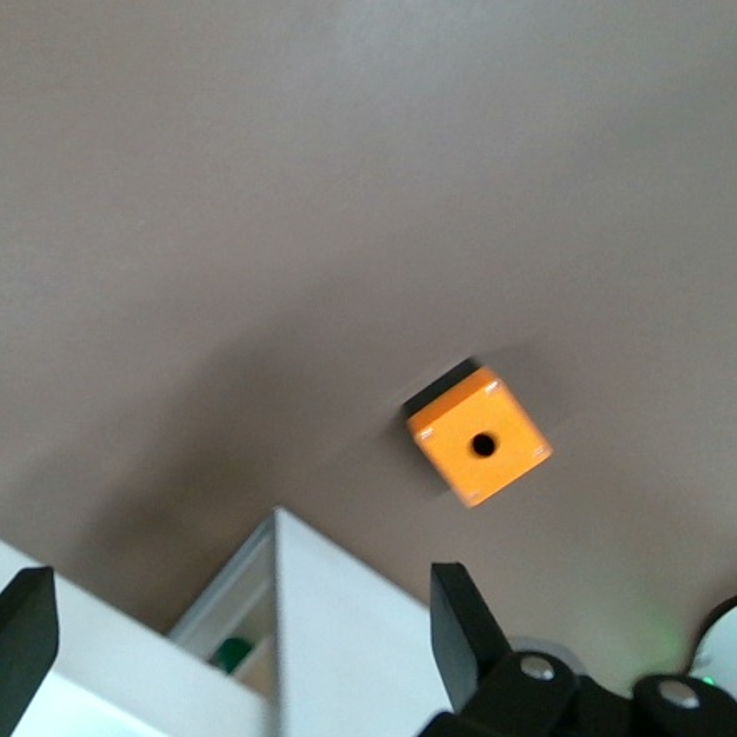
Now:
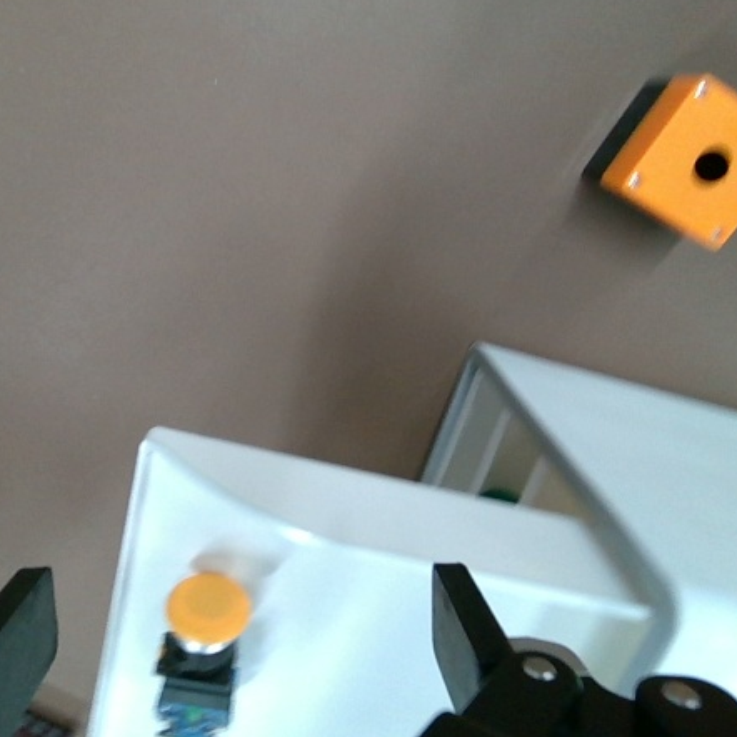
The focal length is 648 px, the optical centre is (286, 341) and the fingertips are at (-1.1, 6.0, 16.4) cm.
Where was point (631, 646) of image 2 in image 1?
out of view
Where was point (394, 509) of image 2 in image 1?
[127, 653]
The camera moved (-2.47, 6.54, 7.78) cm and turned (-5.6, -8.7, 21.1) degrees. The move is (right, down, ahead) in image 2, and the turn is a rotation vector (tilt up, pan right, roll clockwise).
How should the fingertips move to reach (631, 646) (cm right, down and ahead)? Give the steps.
In image 1: out of view, so can't triangulate
Depth ≈ 24.7 cm
Right of the camera ≈ 13.3 cm
Down from the camera ≈ 11.8 cm
From the fingertips = (right, down, depth) − fingertips = (13.3, 11.8, 24.7) − (-1.1, 6.0, 16.4) = (14.4, 5.8, 8.3) cm
If I closed now, would that point be between the fingertips? no
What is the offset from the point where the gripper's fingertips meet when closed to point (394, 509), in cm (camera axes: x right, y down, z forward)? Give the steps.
In image 1: (127, 653)
Lens distortion: small
Without the rotation = (127, 653) rotated by (5.6, 8.7, -21.1) degrees = (335, 593)
Shift in y = 593 − 509 = 84 px
Pixels from centre = 593 − 341 = 252 px
Depth = (focal length × move down − pixels from centre × move ahead) ÷ shift = (648 × 6.54 − 252 × 7.78) ÷ 84 = (4237.92 − 1960.56) ÷ 84 = 2277.36 ÷ 84 = 27.1 cm
Right of the camera = (x − centre x) × depth ÷ focal length = (394 − 286) × 27.1 ÷ 648 = 4.5 cm
Down from the camera = (y − centre y) × depth ÷ focal length = (509 − 341) × 27.1 ÷ 648 = 7.0 cm
From the fingertips = (right, down, depth) − fingertips = (4.5, 7.0, 27.1) − (-1.1, 6.0, 16.4) = (5.6, 1.0, 10.7) cm
If I closed now, would that point be between the fingertips? no
